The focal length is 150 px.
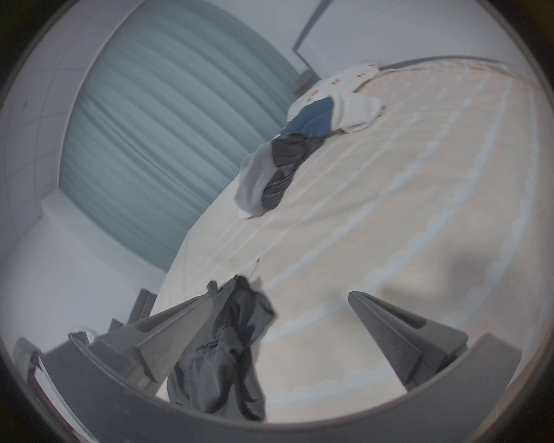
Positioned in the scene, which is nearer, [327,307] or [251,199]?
[327,307]

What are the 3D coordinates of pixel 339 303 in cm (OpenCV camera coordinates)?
(6.5, 8.5, 13.6)

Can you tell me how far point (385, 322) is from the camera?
0.170ft

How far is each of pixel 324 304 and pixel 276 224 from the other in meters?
0.194

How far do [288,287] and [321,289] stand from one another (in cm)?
5.1

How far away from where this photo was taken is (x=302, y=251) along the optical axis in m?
0.219

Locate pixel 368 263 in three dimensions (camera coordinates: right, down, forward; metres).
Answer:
(0.097, 0.044, 0.140)

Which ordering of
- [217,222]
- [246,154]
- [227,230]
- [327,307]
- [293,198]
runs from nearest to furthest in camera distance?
[327,307] → [293,198] → [227,230] → [217,222] → [246,154]

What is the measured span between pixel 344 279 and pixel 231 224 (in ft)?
1.467

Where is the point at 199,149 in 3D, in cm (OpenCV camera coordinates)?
(-78.7, -73.4, 132.5)

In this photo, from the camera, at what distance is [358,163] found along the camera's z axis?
0.785ft

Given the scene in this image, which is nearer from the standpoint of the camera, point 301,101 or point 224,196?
point 301,101

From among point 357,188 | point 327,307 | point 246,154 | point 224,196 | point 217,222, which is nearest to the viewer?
point 327,307

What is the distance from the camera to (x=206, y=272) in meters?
0.435

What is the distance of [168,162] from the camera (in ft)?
4.336

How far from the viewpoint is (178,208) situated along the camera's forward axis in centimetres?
161.3

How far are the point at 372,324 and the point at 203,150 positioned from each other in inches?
66.78

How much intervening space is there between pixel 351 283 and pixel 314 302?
48 millimetres

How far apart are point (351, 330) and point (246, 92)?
66.46 inches

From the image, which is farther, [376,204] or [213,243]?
[213,243]

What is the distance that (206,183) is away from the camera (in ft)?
5.020

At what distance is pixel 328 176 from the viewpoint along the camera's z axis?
0.930 feet

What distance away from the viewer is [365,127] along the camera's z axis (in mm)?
285
